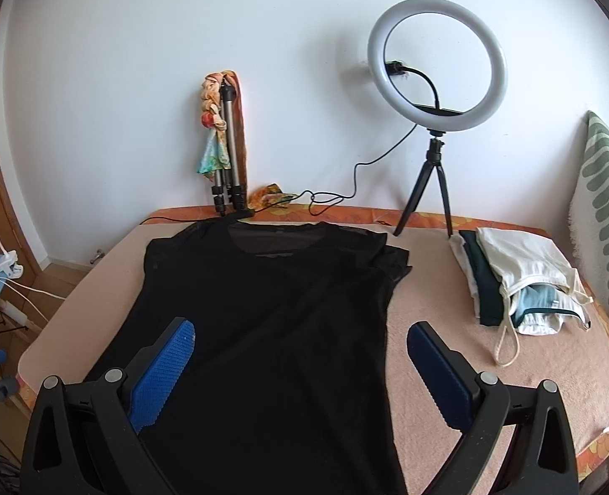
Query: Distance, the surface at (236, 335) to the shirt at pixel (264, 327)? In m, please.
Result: 0.038 m
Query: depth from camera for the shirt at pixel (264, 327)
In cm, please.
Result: 32.2 cm
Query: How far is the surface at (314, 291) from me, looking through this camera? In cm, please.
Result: 36.9 cm
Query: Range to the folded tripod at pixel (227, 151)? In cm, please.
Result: 53.2 cm
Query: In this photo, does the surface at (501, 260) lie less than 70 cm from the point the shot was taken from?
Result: yep
